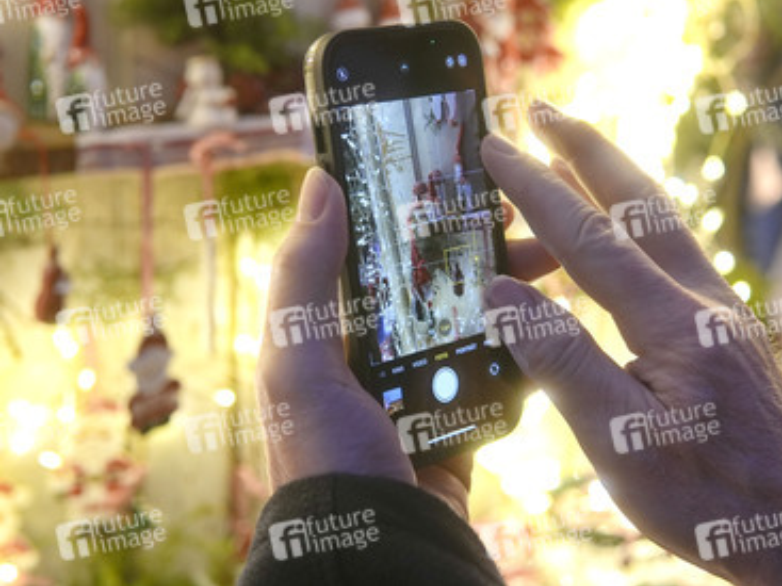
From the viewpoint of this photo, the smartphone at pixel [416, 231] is 51 cm away.
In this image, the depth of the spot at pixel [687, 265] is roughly 49 cm.
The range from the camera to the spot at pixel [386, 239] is 50 cm.
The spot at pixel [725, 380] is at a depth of 45 cm.
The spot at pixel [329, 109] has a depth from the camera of 48 cm.
